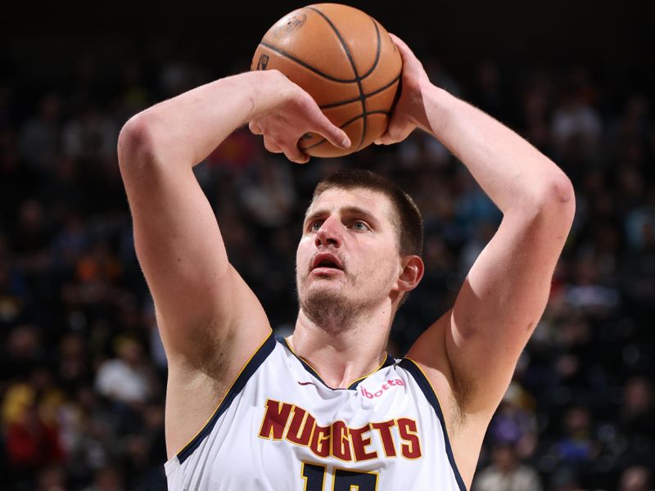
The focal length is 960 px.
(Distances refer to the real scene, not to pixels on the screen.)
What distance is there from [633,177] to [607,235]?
1.07 metres

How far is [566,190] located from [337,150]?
0.85 m

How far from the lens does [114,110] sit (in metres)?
13.1

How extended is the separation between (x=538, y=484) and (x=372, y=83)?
591 cm

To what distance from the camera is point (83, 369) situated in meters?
9.99

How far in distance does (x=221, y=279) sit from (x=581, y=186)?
957cm

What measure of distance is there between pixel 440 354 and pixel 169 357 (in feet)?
3.24

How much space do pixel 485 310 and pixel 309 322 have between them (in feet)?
2.13

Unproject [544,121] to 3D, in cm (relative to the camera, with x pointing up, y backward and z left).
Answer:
(169, -1305, -296)

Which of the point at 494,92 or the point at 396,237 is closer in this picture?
the point at 396,237

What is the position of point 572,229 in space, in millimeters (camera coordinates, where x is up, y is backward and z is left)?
(188, -11289, -2883)

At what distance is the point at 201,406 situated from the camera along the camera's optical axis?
3.17 meters

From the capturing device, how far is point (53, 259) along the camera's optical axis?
37.2 ft

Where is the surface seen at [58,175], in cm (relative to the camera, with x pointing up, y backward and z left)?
(88, -1203, 337)

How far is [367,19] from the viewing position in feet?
11.9

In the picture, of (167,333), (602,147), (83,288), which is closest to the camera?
(167,333)

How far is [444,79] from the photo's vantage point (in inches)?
533

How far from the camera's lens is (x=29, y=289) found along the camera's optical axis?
10.9m

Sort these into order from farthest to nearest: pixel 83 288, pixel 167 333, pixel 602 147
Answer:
pixel 602 147 > pixel 83 288 > pixel 167 333

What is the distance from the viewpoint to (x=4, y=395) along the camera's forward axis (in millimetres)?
9711

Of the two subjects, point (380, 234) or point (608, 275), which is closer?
point (380, 234)

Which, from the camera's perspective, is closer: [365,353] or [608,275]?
[365,353]

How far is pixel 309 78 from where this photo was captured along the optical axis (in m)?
3.44
